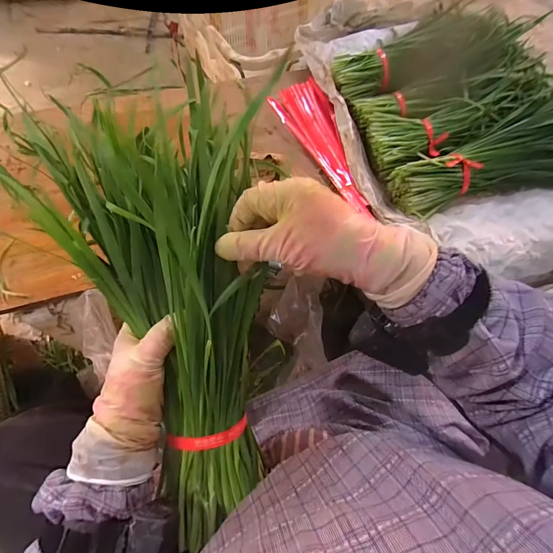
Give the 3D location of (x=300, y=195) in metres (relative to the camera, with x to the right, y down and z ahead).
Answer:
(0.017, -0.057, 0.229)

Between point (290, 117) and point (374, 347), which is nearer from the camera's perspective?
point (374, 347)

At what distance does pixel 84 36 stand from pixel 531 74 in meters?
1.444

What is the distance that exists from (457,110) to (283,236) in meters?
0.587

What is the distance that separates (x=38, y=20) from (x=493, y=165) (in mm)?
1658

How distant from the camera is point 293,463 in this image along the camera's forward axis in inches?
11.13

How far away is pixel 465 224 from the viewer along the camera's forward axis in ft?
1.832

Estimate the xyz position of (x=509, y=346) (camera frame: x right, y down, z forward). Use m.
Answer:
(0.156, 0.047, 0.218)

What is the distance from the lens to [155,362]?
0.892 feet

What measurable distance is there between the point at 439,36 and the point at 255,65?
39.3 centimetres

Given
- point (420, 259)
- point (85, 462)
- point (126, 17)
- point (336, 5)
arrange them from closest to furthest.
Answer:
point (420, 259) < point (85, 462) < point (336, 5) < point (126, 17)

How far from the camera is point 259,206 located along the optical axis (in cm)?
24.2

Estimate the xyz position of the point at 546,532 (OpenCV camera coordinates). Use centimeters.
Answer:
(12.8, 12.1, 15.4)

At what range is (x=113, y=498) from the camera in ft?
0.824

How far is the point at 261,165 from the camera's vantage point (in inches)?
23.20

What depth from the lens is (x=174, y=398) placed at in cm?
28.7

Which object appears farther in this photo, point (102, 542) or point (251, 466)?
point (251, 466)

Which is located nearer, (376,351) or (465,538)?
(465,538)

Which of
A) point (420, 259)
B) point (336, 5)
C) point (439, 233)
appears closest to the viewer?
point (420, 259)

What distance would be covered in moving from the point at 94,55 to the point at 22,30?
321 mm

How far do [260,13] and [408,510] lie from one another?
1.348 m

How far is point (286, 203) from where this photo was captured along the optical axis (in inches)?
9.13

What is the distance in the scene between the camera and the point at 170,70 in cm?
120.7
